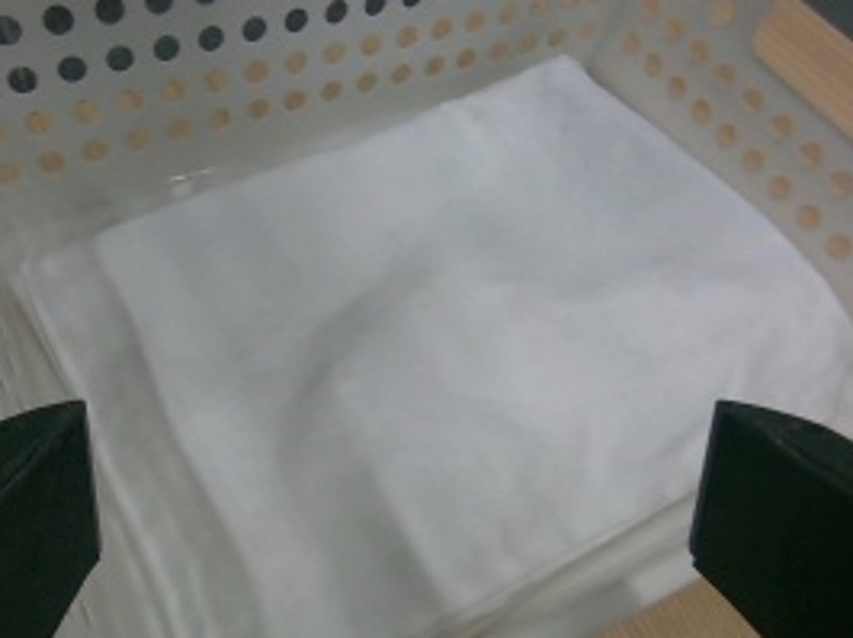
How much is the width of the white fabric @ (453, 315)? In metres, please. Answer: Something like 0.224 m.
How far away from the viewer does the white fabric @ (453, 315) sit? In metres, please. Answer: 0.212 m.
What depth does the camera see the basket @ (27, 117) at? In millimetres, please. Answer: The camera is 216 mm from the basket @ (27, 117).
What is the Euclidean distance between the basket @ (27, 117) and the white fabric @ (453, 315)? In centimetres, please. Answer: Around 14.6 cm, point to point.
